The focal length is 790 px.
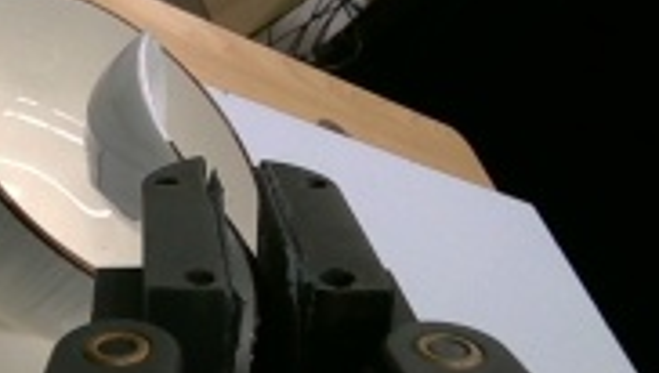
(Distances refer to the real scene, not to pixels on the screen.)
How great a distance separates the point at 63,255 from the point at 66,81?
0.324 ft

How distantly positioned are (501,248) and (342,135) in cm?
17.0

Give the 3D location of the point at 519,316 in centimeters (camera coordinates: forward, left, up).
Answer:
(57.7, -12.6, -9.0)

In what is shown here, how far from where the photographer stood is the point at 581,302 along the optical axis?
687 millimetres

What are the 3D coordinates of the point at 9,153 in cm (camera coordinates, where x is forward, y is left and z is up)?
(24.0, 10.3, 1.1)

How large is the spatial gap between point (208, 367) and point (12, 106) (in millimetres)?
196

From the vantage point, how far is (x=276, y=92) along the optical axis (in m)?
0.560

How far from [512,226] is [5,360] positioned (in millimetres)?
513

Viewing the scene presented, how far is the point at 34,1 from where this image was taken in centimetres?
23.5

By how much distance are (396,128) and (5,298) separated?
527 millimetres

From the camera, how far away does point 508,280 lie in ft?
1.986

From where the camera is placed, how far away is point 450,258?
55.4 centimetres

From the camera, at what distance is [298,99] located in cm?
58.0

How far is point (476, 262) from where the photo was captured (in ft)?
1.903

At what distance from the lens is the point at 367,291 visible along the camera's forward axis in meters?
0.078

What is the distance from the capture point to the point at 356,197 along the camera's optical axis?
0.501 meters

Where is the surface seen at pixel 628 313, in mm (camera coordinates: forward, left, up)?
(1310, -440, -194)
